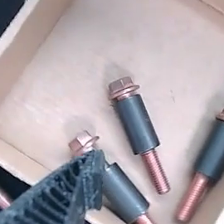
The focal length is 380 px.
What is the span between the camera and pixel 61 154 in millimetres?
232

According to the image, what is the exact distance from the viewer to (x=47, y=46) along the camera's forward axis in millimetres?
238

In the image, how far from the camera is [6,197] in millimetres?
232

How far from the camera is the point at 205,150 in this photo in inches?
8.84

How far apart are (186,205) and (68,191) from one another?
129 millimetres

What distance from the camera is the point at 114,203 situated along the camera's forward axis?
0.719 ft

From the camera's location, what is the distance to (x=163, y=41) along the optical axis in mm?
240

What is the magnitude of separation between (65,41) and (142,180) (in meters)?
0.099

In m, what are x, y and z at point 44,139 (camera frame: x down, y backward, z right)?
(0.017, -0.233, -0.042)

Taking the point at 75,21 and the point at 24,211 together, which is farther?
the point at 75,21

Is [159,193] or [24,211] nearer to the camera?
[24,211]

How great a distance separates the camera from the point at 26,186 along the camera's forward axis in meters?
0.240

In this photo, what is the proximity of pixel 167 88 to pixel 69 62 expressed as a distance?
64 mm

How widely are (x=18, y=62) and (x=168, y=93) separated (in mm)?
94

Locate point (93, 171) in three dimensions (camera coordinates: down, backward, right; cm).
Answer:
(1.9, -12.0, -0.6)

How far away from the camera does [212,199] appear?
0.715 ft

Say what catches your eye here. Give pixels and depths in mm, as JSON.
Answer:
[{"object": "cardboard box", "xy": [189, 35], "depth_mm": 239}]
